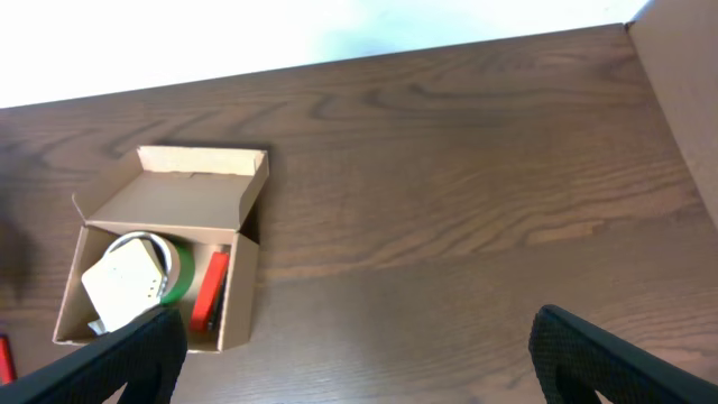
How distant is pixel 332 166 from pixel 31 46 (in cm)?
44.3

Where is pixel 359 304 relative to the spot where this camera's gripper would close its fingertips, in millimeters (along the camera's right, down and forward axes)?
(5, 109, 409)

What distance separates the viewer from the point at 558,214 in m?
0.535

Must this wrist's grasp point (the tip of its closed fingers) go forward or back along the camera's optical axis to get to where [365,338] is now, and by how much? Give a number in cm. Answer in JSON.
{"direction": "forward", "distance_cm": 39.6}

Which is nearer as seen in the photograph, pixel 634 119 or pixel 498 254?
pixel 498 254

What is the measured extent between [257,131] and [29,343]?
1.414 ft

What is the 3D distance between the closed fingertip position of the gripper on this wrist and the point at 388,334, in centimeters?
42.6

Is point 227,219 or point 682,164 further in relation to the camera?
point 682,164

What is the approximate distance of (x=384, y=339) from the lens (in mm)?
491

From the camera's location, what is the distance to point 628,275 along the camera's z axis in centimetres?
50.9

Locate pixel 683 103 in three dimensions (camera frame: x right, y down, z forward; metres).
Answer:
(0.496, -0.146, 0.545)

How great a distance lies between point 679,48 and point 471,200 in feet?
1.262

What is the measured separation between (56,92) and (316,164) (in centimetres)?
44.6

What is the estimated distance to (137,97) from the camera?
1.984 ft

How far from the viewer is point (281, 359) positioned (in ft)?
1.593

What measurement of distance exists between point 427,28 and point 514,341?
0.483 metres

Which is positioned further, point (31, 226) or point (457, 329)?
point (31, 226)

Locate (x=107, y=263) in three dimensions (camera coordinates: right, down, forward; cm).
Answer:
(-29.2, 7.4, 42.4)

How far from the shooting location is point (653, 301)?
0.499 m

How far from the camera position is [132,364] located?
0.075 m

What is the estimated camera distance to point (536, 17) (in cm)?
58.9

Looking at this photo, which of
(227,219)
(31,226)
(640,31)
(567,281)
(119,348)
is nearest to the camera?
(119,348)

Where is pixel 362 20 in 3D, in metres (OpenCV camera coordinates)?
(0.011, -0.268, 0.541)

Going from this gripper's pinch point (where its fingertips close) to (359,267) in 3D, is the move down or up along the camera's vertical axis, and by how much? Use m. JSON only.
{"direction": "down", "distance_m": 0.061}

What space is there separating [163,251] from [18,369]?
270 millimetres

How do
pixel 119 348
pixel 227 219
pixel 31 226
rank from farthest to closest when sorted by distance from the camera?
pixel 31 226, pixel 227 219, pixel 119 348

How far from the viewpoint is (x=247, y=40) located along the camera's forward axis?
1.784 feet
